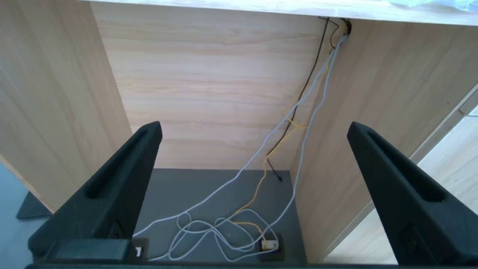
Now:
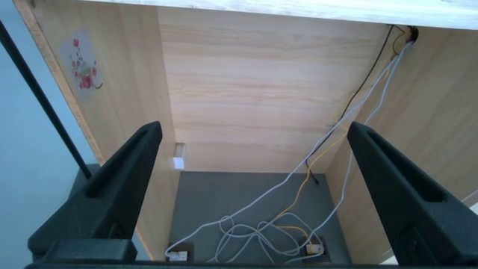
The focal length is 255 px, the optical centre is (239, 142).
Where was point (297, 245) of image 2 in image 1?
[252, 241]
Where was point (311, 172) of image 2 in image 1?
[273, 168]
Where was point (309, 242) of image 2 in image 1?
[263, 237]
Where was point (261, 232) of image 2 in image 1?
[217, 227]
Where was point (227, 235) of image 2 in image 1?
[183, 230]
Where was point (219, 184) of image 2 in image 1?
[181, 180]
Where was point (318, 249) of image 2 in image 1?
[273, 245]
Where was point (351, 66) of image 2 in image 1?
[295, 61]
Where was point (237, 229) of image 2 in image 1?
[194, 224]
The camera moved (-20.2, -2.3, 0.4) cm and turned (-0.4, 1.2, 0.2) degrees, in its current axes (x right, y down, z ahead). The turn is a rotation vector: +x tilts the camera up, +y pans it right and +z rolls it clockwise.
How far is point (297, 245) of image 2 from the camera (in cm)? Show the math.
In image 1: (252, 241)
Lens distortion: small
With the camera's turn undone = (252, 241) rotated by (0.4, -1.2, -0.2) degrees = (247, 239)
Parallax in x = 247 - 297 = -50 px
Pixels from centre = 247 - 239 = 8 px
Depth = (focal length * move right - pixels from centre * move ahead) / parallax = (255 * (-20.2) - 8 * 0.4) / (-50) = (-5151 - 3.2) / (-50) = -5154.2 / (-50) = 103.1 cm
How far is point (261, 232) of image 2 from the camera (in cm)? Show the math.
In image 1: (217, 227)
Lens distortion: small
With the camera's turn undone = (217, 227) rotated by (0.4, -1.2, -0.2) degrees = (212, 225)
Parallax in x = 212 - 261 = -49 px
Pixels from centre = 212 - 239 = -27 px
Depth = (focal length * move right - pixels from centre * move ahead) / parallax = (255 * (-20.2) - (-27) * 0.4) / (-49) = (-5151 - (-10.8)) / (-49) = -5140.2 / (-49) = 104.9 cm
